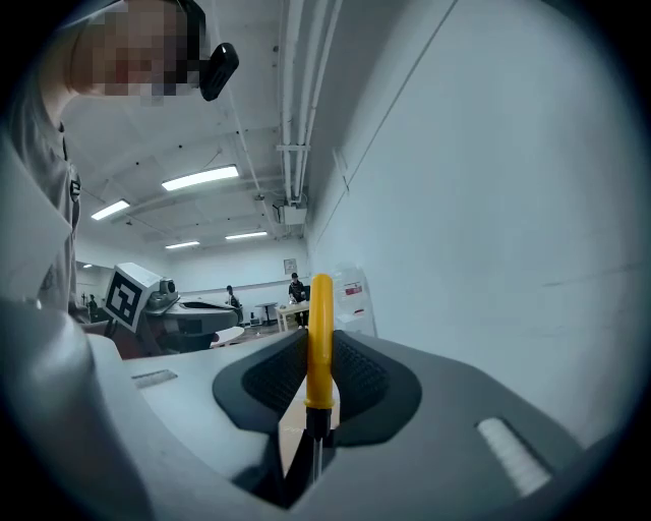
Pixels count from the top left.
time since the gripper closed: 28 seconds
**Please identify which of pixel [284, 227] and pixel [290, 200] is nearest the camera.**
Pixel [290, 200]

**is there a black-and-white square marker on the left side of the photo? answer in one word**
yes

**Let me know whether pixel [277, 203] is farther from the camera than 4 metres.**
No

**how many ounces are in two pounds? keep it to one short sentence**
two pounds is 32 ounces.

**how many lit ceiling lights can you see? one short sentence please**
there are four lit ceiling lights.

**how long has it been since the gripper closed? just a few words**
28 seconds

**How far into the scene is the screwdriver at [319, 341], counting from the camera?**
0.10 metres

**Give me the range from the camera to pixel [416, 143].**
0.60 metres

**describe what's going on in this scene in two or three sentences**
a gripper is holding a tool with a yellow handle upright in an indoor room with pale walls. someone with a blurred face leans in at the upper left, and there are tables and a couple of dark figures in the background.

